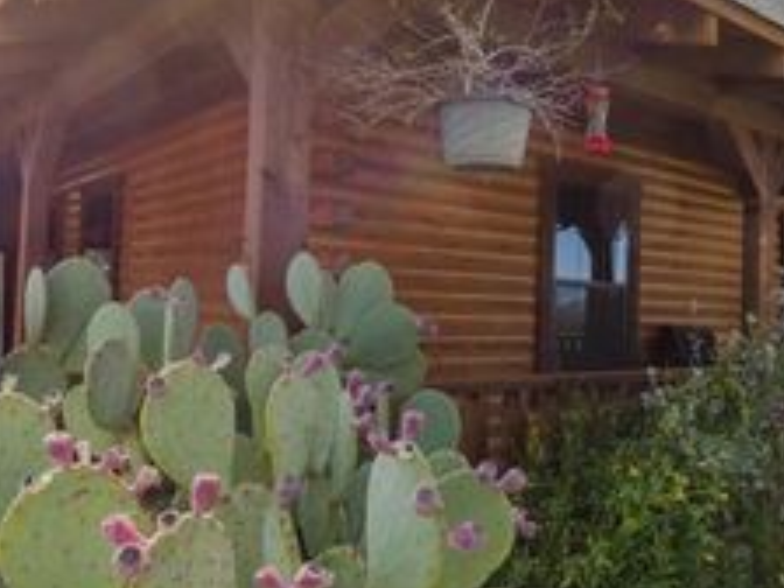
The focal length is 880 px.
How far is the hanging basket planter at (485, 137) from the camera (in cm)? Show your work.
Opposite edges: (439, 132), (530, 132)
Real size ≈ 36.0 cm
Size in the image = 530 - 439 = 91 px
Depth = focal length × real size / size in the image = 880 × 36.0 / 91 = 348.1 cm
